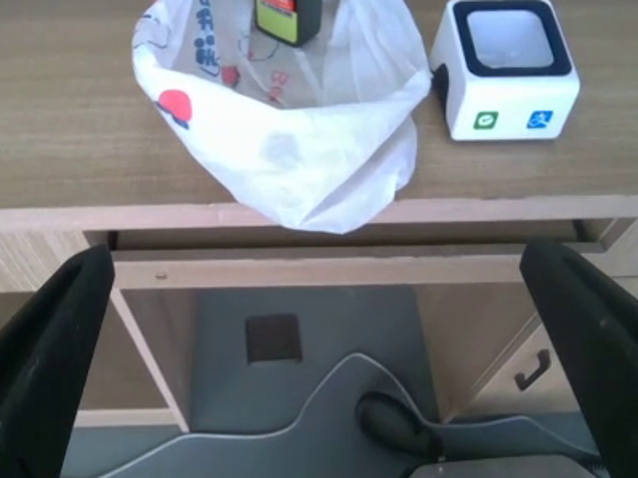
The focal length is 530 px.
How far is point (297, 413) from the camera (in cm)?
104.5
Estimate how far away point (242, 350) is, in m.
1.111
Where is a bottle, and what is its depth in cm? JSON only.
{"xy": [295, 20], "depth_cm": 49.5}
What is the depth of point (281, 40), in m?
0.522
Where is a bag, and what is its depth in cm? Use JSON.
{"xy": [289, 117], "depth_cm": 34.7}
